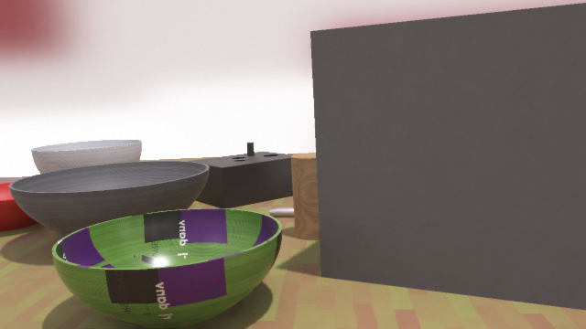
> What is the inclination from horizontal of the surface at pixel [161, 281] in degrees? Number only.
79
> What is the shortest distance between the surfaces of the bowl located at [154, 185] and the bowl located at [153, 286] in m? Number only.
0.037
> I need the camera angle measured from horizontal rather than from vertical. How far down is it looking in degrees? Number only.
8
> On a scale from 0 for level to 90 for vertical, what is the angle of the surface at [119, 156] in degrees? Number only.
79
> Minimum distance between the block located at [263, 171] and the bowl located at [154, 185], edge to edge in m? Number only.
0.040
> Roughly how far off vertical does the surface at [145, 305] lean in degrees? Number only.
33
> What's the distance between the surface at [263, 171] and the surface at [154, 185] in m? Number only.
0.184
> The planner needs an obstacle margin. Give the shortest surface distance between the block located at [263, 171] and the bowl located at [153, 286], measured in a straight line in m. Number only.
0.178
